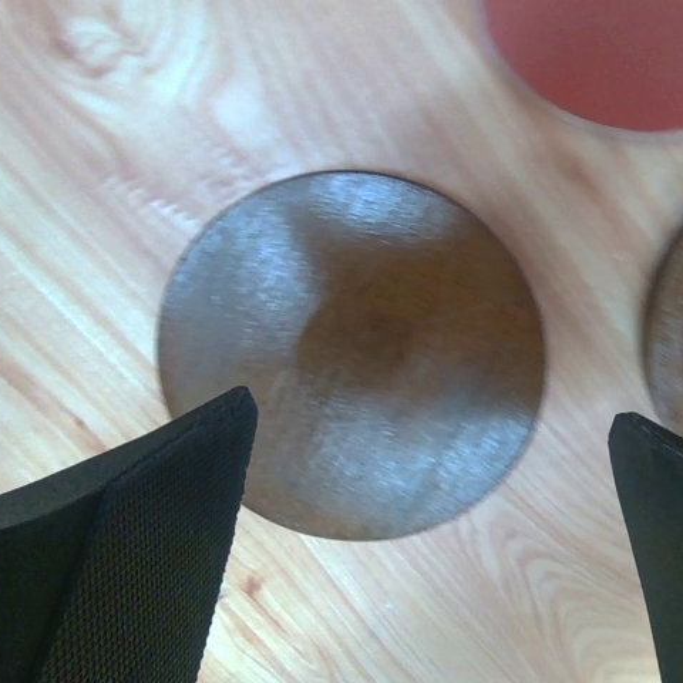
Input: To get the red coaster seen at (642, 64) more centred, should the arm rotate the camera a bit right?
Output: yes
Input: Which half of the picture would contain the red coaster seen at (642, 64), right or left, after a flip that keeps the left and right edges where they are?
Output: right
